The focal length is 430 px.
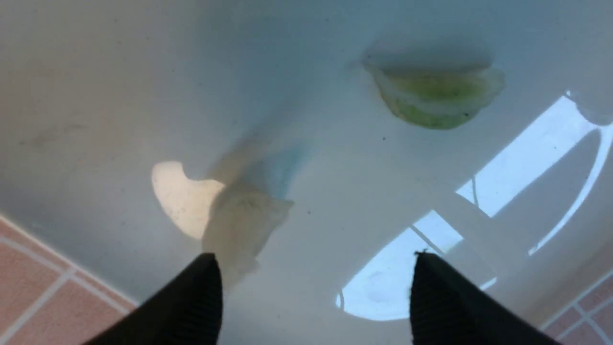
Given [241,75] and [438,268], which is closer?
[438,268]

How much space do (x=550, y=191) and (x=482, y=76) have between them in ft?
0.208

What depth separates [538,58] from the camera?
16.7cm

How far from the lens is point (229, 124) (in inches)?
6.22

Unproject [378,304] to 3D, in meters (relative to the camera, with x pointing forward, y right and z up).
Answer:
(0.196, 0.031, -0.057)

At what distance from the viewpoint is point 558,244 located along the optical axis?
0.654 ft

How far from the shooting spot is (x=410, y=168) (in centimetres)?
17.5

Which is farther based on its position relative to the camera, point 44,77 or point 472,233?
point 472,233

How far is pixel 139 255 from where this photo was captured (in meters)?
0.169

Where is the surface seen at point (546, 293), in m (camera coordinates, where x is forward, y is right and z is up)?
(0.202, 0.111, -0.054)

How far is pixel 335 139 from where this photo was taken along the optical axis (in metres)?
0.166

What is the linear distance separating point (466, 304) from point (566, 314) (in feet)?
0.558

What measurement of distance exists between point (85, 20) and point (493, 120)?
150mm

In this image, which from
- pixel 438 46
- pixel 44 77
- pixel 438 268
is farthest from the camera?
pixel 438 46

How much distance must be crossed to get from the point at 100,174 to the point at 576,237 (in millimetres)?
204

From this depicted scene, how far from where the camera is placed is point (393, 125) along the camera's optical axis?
16.8 centimetres

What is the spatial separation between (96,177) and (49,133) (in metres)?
0.021

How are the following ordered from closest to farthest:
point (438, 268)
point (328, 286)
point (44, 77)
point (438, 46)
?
point (438, 268), point (44, 77), point (438, 46), point (328, 286)

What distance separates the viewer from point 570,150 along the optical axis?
0.600ft

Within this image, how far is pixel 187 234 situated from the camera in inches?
6.70

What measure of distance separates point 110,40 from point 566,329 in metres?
0.247

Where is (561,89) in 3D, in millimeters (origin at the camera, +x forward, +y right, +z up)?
(173, 100, 35)

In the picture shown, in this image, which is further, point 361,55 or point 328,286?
point 328,286
